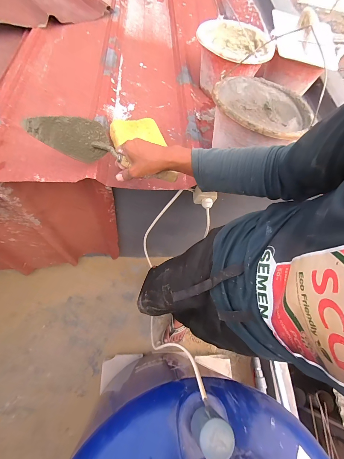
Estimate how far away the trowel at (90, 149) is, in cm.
48.9
